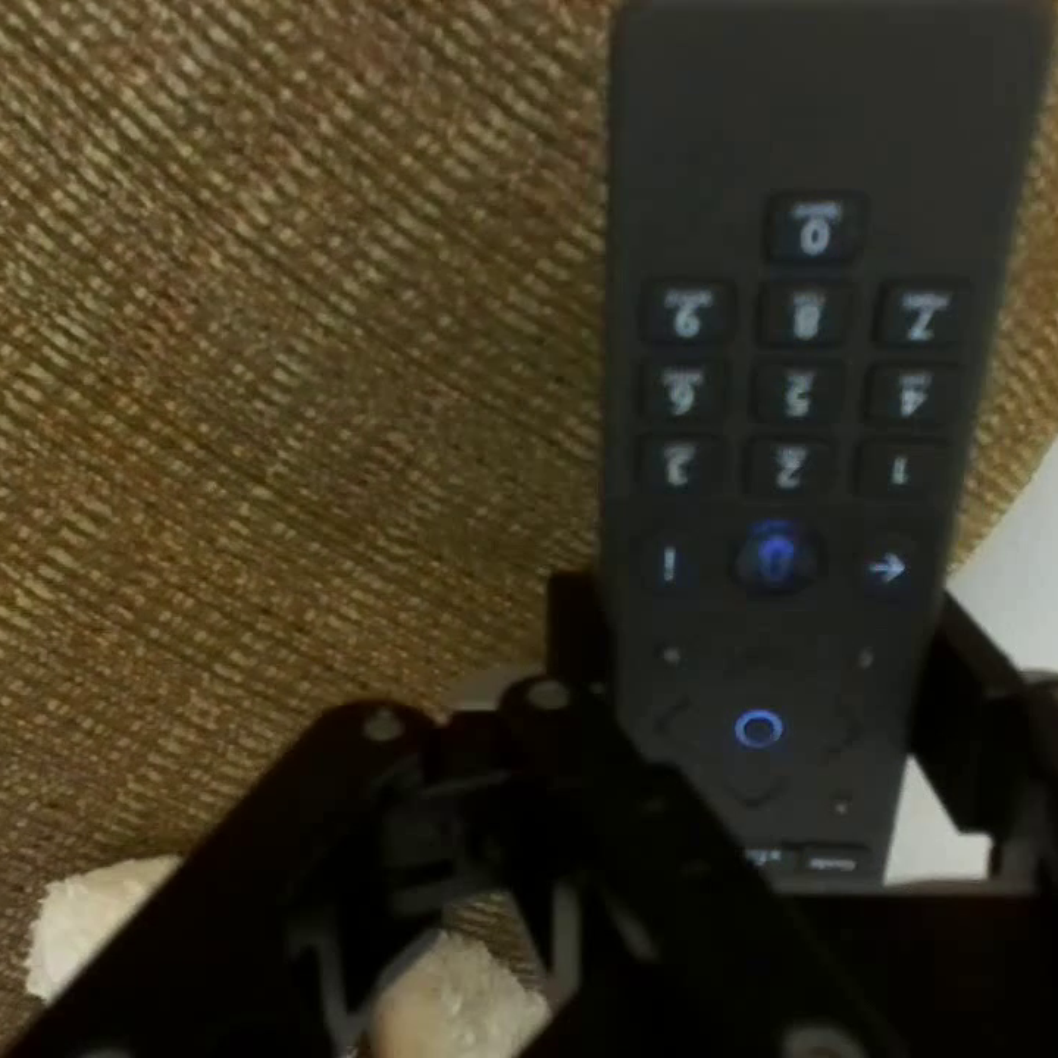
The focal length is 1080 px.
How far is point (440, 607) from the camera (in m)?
0.20
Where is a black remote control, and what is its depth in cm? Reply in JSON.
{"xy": [825, 119], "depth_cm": 11.5}
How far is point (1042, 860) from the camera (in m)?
0.10
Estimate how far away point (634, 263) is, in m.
0.12
